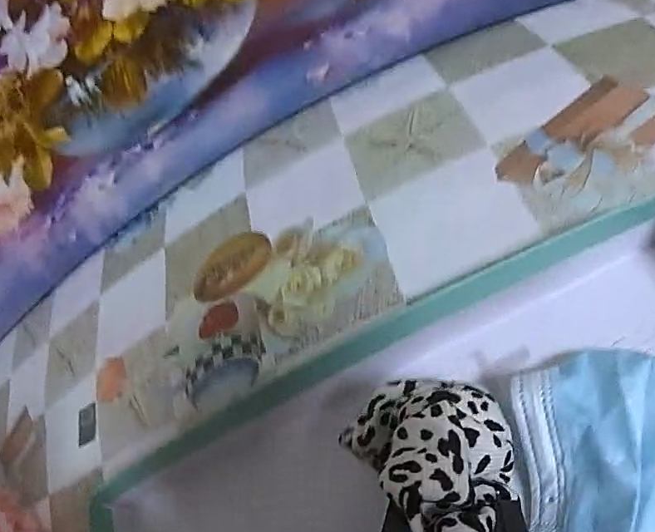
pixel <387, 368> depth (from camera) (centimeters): 19.6
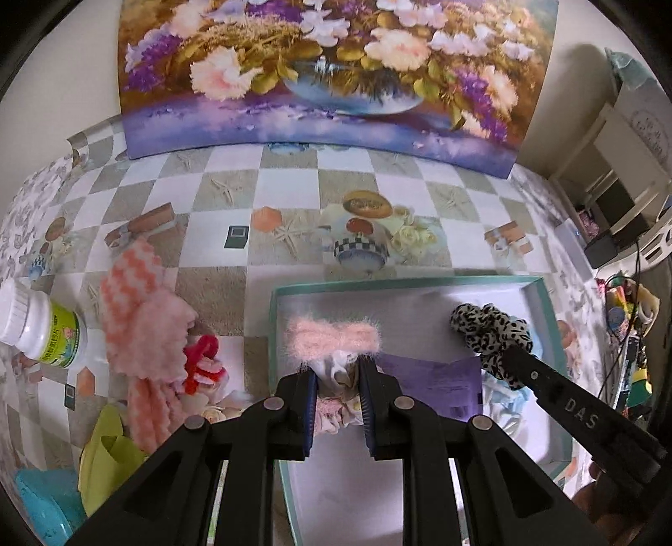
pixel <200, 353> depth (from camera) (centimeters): 15.8
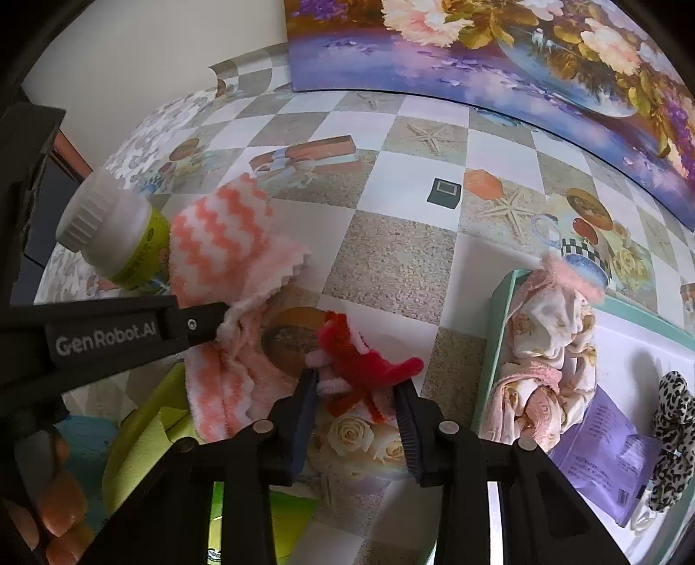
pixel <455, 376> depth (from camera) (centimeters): 12.5
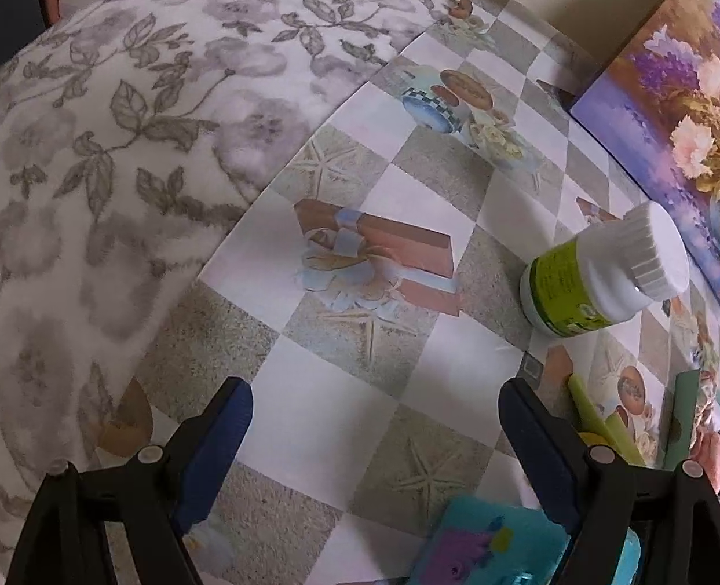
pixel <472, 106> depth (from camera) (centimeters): 25.9
